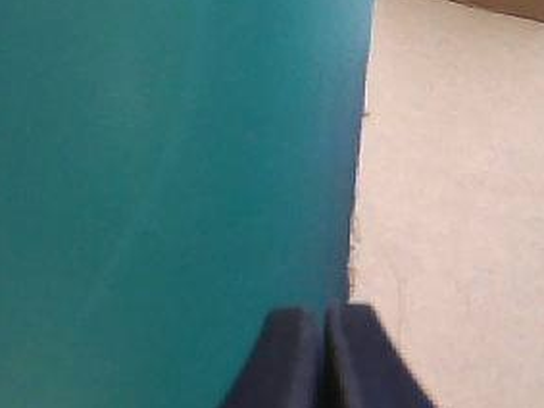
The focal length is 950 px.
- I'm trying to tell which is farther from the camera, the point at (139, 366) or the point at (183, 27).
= point at (183, 27)
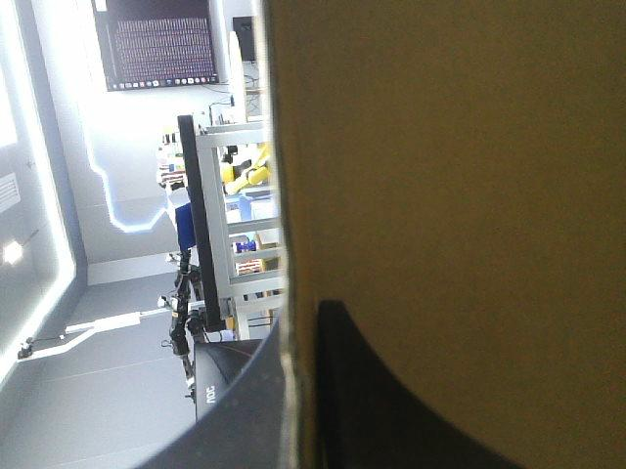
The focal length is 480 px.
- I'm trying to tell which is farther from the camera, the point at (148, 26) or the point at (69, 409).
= point at (148, 26)
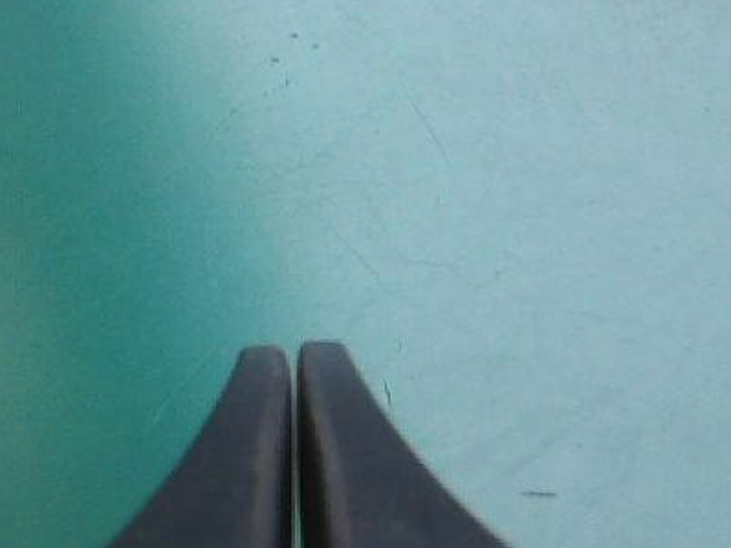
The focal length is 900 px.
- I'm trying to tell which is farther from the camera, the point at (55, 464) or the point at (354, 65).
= point at (354, 65)
